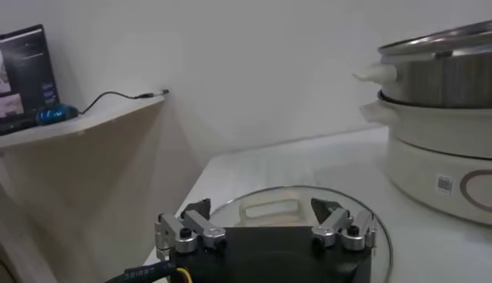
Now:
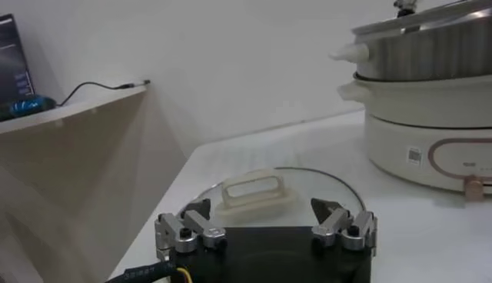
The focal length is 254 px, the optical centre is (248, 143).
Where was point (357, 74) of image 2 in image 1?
[381, 94]
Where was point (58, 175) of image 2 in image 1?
[76, 180]
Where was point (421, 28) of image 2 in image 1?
[454, 54]
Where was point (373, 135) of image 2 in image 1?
[398, 159]
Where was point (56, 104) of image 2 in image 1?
[78, 113]
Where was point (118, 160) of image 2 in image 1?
[134, 167]
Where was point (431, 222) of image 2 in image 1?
[464, 259]
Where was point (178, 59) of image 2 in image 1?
[197, 71]
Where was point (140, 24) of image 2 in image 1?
[161, 35]
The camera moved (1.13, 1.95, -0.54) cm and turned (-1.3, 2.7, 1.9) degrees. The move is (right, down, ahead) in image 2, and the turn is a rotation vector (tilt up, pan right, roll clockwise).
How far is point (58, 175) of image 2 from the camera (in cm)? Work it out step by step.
In image 1: (76, 180)
Lens distortion: small
Corrected for the turn = (76, 180) rotated by (1.3, -2.7, -1.9) degrees = (60, 181)
Shift in y = 181 − 175 = 6 px, too small to triangulate
Estimated depth ≈ 82.6 cm
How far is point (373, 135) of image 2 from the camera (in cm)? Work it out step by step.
In image 1: (398, 159)
Lens distortion: small
Corrected for the turn = (398, 159) rotated by (1.3, -2.7, -1.9) degrees = (382, 148)
Shift in y = 148 − 135 = 13 px
Pixels from centre = 148 − 143 = 5 px
Depth = (focal length × move down − pixels from centre × move ahead) ÷ shift = (254 × 1.95 − 5 × (-0.54)) ÷ 13 = (495.3 − (-2.7)) ÷ 13 = 498 ÷ 13 = 38.3 cm
